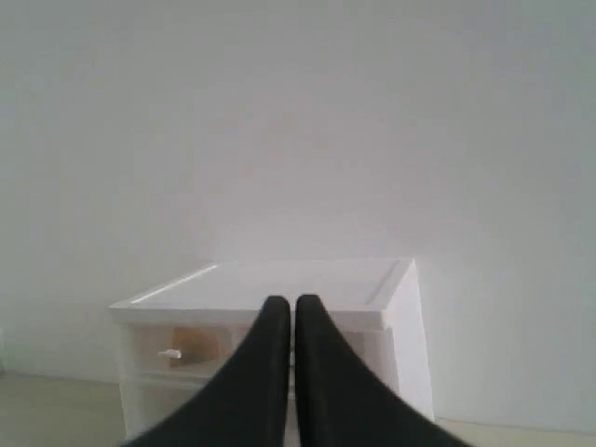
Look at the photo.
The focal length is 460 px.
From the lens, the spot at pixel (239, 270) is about 71.6 cm away.
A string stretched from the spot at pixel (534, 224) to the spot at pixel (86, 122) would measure 74.1 cm.
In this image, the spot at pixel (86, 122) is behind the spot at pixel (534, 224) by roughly 22.6 cm.
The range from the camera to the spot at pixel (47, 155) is 87.2 cm.
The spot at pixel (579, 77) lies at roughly 56.0 cm from the camera.
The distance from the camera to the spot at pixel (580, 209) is 58.0 cm.
